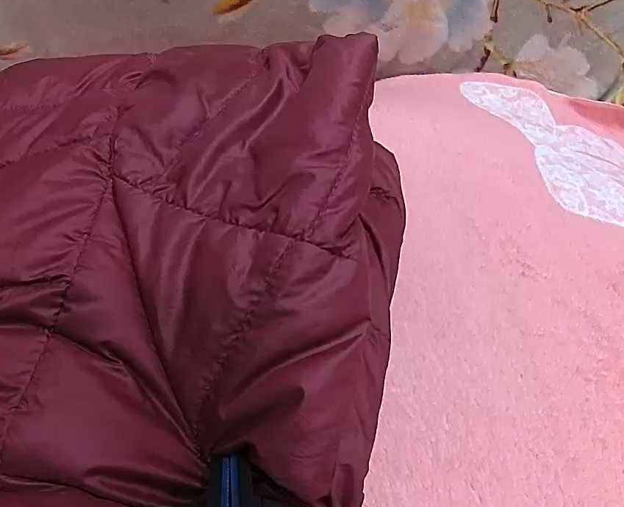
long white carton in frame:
False.
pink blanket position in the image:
(597,380)
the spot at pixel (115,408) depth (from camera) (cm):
10
